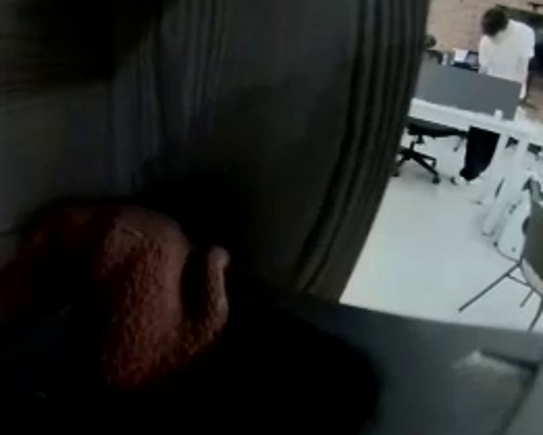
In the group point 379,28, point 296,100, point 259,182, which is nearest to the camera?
point 379,28

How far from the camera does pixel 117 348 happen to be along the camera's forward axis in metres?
0.08

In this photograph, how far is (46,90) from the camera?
0.344ft

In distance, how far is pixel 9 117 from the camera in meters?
0.09

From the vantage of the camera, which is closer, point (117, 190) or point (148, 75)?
point (148, 75)

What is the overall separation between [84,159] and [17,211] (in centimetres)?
4.5

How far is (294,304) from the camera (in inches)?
3.42

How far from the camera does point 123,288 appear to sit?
0.279 ft

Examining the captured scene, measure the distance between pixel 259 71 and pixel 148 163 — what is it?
0.08 meters

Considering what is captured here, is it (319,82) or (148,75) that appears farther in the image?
(148,75)

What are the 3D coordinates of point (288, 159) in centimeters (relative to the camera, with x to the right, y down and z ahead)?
(0.6, -2.0, 11.4)

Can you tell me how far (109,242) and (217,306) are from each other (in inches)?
1.48

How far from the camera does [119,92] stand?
136mm

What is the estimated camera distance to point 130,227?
0.09 metres

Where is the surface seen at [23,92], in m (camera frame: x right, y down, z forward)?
(-0.100, -0.049, 0.095)

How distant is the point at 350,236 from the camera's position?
0.12m

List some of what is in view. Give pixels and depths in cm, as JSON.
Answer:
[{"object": "cloth", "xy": [125, 292], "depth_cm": 8.5}]
